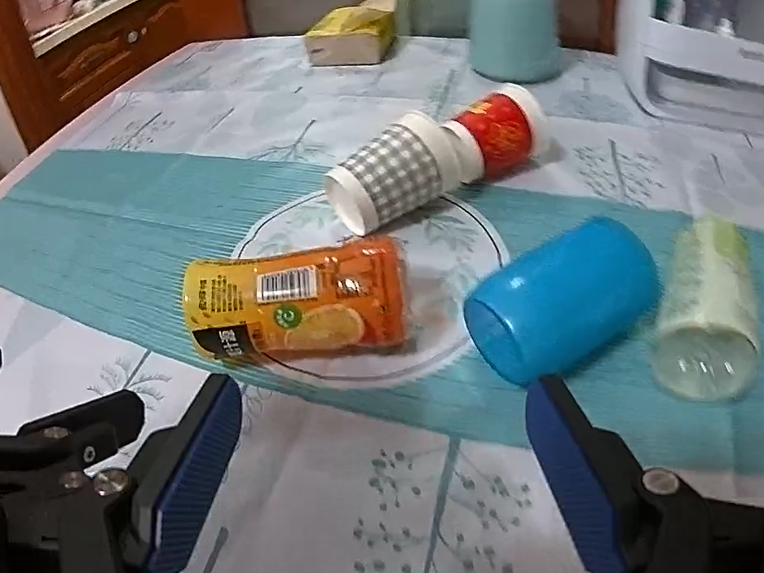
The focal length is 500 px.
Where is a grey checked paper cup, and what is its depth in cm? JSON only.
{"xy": [395, 178], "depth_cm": 35.4}
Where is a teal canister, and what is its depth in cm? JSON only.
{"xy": [513, 27], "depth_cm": 52.2}
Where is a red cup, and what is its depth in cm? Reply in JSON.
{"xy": [501, 133], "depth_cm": 39.1}
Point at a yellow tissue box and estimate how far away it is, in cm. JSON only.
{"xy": [350, 35], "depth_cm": 61.9}
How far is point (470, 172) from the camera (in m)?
0.389
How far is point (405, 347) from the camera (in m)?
0.303
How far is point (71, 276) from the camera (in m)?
0.378
